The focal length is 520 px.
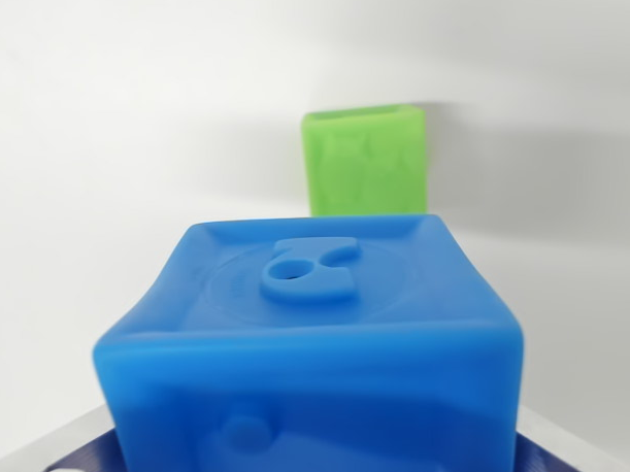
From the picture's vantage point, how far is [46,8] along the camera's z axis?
0.871 ft

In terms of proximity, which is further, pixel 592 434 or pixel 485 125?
pixel 592 434

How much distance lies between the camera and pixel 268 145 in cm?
28.1

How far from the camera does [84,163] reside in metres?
0.29

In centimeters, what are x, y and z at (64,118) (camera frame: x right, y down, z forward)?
(-13.2, -6.2, 28.1)

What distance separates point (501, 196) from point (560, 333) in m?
0.09

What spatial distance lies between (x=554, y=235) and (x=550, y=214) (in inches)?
0.49

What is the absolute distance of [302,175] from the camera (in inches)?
11.26

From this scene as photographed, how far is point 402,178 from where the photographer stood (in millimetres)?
234

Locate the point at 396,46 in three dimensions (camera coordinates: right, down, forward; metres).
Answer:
(0.041, -0.096, 0.264)

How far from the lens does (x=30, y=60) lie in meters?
0.27

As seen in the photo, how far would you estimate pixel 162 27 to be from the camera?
0.872ft

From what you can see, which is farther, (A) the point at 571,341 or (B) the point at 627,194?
(A) the point at 571,341

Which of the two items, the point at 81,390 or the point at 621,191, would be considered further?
the point at 81,390

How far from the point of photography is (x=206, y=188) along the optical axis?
28.9 centimetres

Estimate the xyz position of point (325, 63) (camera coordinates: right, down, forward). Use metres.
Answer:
(0.005, -0.089, 0.268)

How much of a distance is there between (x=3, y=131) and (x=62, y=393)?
160 millimetres

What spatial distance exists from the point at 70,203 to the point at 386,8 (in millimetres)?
198

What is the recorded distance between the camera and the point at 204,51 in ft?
0.88

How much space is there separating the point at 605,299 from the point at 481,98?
0.458ft

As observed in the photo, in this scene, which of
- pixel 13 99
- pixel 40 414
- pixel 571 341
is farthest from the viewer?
pixel 40 414

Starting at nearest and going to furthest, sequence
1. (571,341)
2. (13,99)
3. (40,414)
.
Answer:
(13,99) → (571,341) → (40,414)

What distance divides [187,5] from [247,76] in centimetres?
4.4
